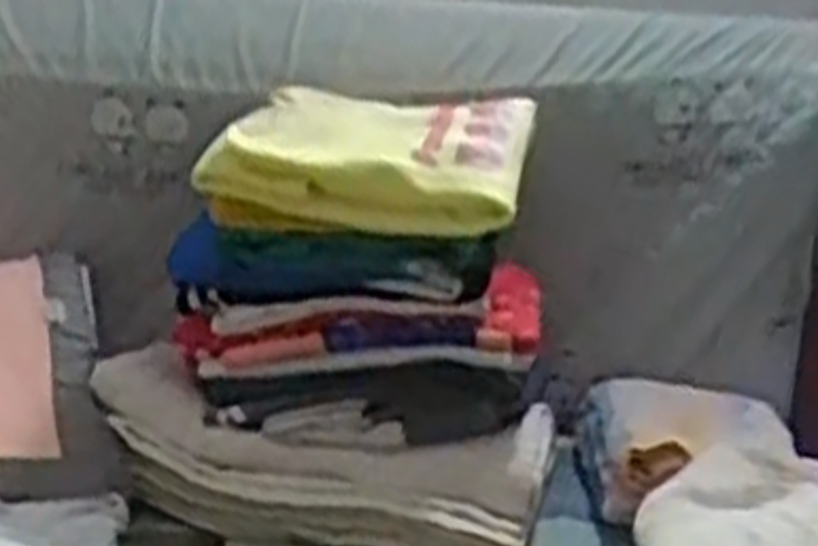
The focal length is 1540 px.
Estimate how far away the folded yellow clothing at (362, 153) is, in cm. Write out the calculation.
Endpoints: (193, 166), (520, 182)
True size ≈ 29.5 cm
Apparent size = √((520 - 193)² + (182 - 166)²) = 327 px
Depth = focal length · true size / apparent size = 1540 · 29.5 / 327 = 138.9 cm
